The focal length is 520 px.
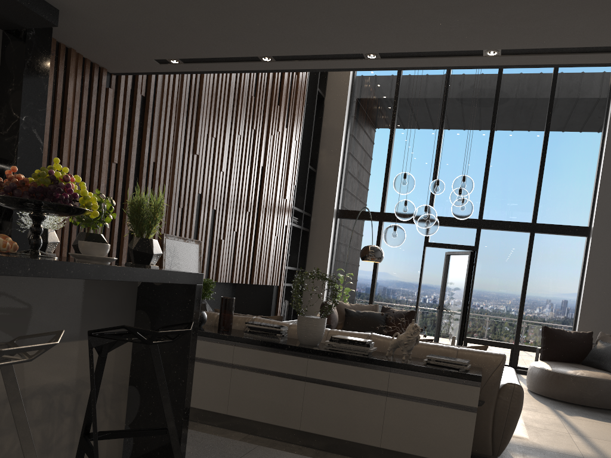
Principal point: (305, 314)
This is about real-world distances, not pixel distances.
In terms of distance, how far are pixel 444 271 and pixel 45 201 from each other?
886 cm

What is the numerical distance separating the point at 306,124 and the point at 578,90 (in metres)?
4.49

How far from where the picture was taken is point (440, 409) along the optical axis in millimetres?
3360

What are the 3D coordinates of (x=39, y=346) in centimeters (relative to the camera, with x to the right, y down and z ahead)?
(-62, 7, 121)

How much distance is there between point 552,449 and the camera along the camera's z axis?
4.33m

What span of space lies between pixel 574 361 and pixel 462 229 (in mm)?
2960

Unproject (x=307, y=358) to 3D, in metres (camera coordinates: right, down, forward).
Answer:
(0.01, 0.31, 3.65)

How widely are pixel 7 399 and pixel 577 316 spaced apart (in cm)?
869

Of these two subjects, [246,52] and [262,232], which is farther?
[262,232]

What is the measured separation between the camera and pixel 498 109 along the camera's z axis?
8.91 metres

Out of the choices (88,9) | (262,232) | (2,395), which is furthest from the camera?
(262,232)

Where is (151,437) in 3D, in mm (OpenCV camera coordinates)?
(-685, 550, 2328)

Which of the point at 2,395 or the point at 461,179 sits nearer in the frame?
the point at 2,395

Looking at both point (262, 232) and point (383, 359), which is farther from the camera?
point (262, 232)

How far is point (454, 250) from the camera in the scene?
2594 centimetres

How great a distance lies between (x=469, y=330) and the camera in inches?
361

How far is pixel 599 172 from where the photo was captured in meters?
8.36

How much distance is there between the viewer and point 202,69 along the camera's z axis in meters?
3.92

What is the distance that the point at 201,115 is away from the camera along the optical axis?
216 inches

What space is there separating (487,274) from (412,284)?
51.1 inches

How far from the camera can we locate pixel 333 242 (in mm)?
9816

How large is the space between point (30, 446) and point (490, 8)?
9.28 feet

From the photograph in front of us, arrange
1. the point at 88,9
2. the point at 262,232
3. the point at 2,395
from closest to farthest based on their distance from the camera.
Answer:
the point at 2,395 → the point at 88,9 → the point at 262,232
